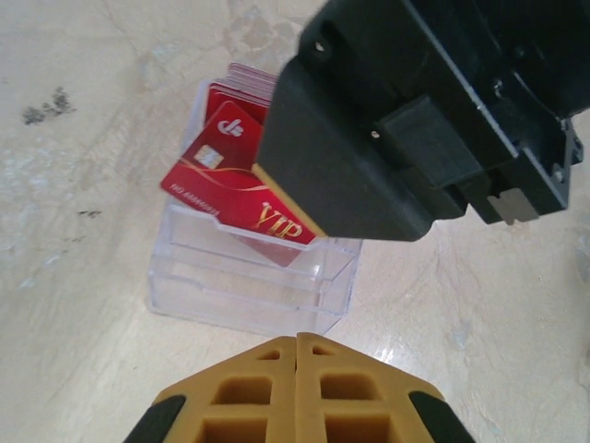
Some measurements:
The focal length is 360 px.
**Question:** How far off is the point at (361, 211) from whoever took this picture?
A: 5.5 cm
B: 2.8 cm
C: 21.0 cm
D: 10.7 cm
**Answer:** D

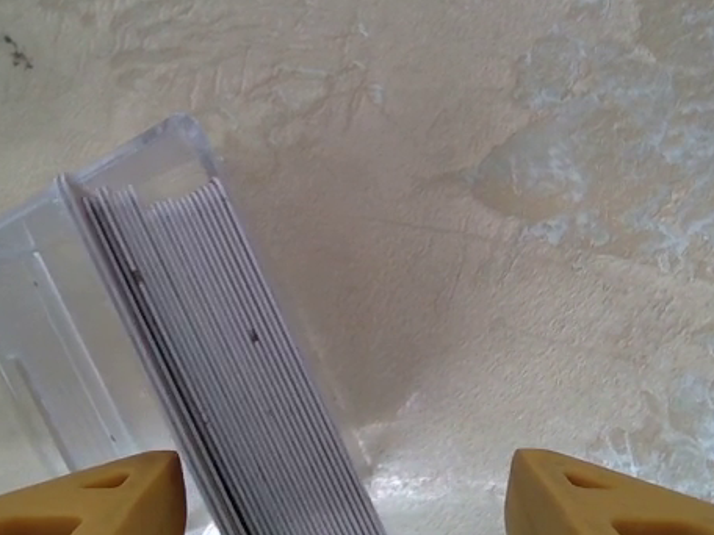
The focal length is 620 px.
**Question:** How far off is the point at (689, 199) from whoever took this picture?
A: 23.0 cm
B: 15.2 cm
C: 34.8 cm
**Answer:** B

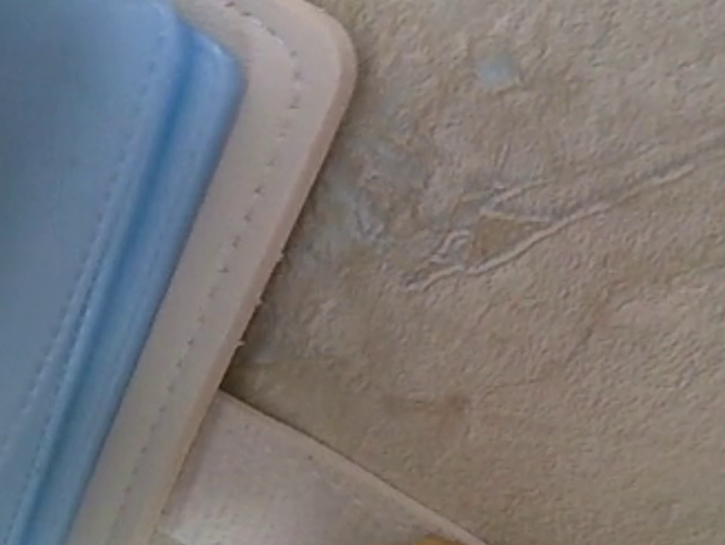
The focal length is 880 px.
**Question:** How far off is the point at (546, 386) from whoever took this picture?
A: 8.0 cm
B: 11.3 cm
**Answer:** A

